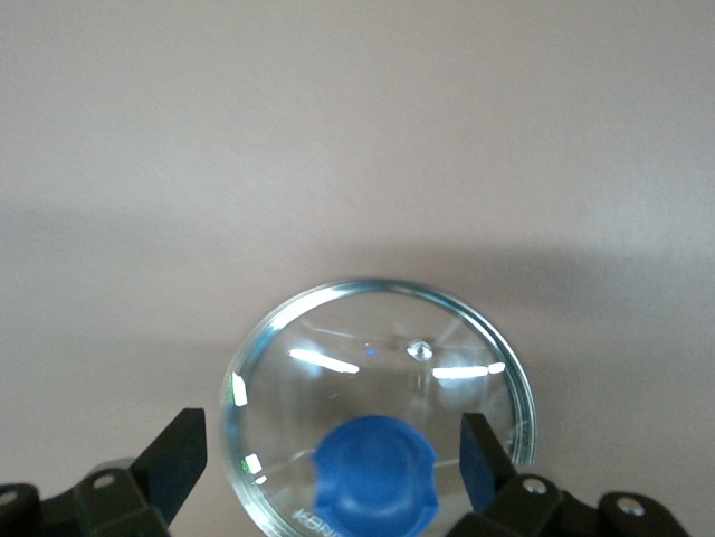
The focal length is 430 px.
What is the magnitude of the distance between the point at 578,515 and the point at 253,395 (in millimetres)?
187

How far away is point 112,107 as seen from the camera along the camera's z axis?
237mm

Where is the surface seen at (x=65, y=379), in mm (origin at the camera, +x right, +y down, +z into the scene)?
(-174, 63, 253)

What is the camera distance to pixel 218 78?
234 millimetres

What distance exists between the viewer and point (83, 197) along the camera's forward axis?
0.243m

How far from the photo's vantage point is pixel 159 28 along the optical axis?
0.233m

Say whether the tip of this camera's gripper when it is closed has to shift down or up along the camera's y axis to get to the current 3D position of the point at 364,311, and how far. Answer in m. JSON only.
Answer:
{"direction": "up", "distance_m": 0.041}

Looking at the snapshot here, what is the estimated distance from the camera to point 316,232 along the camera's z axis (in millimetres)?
240

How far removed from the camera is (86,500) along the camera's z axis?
0.097m

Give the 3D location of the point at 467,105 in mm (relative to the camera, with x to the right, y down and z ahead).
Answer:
(57, -90, 231)

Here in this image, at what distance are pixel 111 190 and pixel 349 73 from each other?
14.8 cm

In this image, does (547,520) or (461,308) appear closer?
(547,520)

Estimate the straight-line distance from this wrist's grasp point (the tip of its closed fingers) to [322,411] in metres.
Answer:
0.087

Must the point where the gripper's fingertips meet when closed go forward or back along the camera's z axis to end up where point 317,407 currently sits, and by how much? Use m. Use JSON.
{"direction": "forward", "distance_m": 0.084}

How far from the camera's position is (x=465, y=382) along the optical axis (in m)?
0.244

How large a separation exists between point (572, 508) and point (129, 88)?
27.3cm

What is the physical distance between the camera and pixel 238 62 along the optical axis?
233mm

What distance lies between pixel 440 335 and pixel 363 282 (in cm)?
5.2

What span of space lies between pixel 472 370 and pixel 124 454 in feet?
0.692

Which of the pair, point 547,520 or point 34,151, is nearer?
point 547,520

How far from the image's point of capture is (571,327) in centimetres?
24.0

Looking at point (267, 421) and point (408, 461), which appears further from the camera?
point (267, 421)

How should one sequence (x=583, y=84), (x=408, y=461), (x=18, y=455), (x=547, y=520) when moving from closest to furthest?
(x=547, y=520)
(x=408, y=461)
(x=583, y=84)
(x=18, y=455)

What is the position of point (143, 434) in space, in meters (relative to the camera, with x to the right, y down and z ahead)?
(-0.129, 0.095, 0.255)

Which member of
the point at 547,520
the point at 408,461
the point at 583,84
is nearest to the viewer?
the point at 547,520

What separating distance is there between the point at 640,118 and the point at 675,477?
202 mm

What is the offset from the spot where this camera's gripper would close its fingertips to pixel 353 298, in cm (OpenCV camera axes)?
(0.6, -4.8, 7.8)
